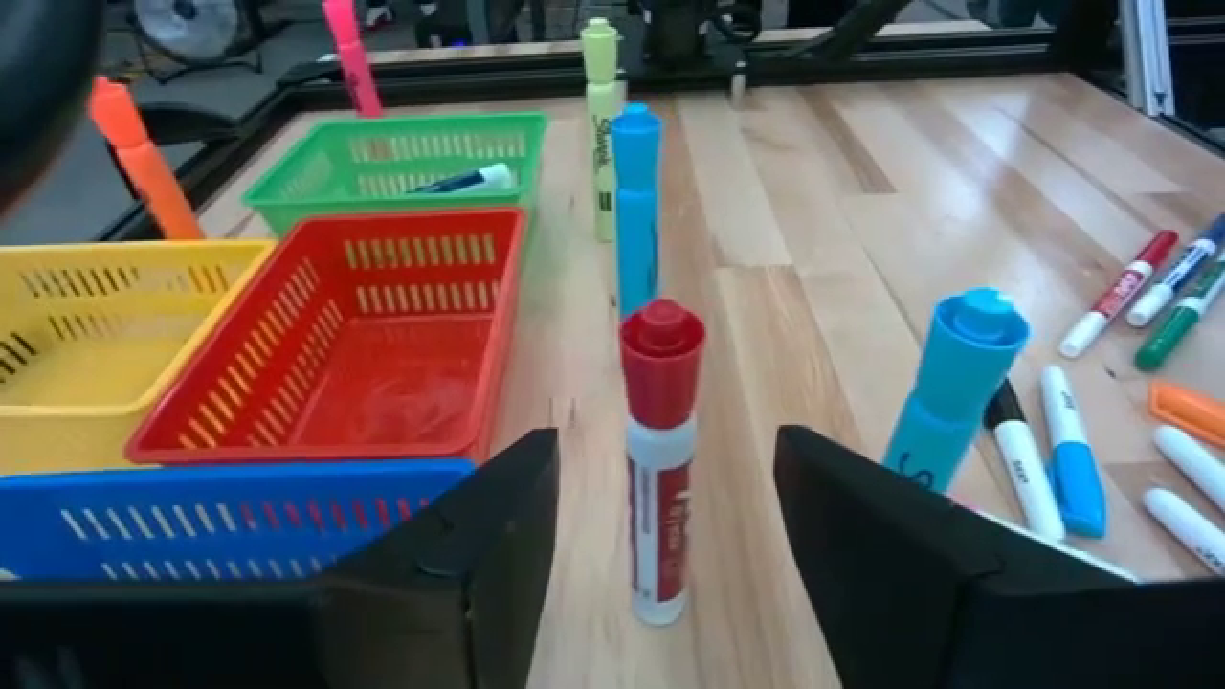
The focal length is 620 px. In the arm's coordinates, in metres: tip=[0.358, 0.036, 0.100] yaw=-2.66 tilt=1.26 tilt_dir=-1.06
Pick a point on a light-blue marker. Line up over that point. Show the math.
Light-blue marker: pixel (948, 391)
Going straight down, the gripper lands: below the picture
Offset right in the picture: about 0.061 m
Offset up in the picture: about 0.027 m
Picture right, in the arm's axes = (cos(yaw), sin(yaw)) = (cos(-2.66), sin(-2.66)) = (-0.886, -0.463)
Picture up, in the arm's axes = (-sin(yaw), cos(yaw)) = (0.463, -0.886)
Move = offset right * picture right + offset up * picture up = 0.061 * (-0.886, -0.463) + 0.027 * (0.463, -0.886) = (-0.042, -0.052) m
Target = tip + move = (0.358, 0.036) + (-0.042, -0.052) = (0.316, -0.016) m
Distance to move = sqrt((-0.042)^2 + (-0.052)^2) = 0.067 m
Lined up before the move (within 0.02 m)? 0.067 >= 0.02, so no
